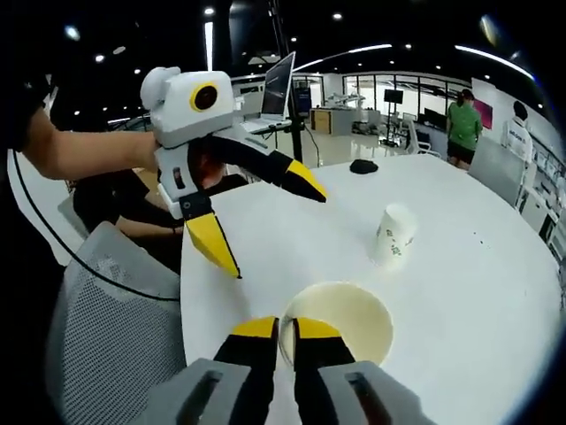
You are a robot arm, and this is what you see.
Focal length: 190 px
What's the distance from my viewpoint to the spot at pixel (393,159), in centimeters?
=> About 65.7 centimeters.
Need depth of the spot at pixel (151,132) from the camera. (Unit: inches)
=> About 6.2 inches.
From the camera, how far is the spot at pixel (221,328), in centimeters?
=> About 20.5 centimeters.
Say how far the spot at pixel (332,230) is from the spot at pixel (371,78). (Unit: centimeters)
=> About 602.7 centimeters.
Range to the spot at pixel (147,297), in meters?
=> About 0.189 meters.
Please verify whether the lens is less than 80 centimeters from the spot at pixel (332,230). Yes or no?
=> Yes.
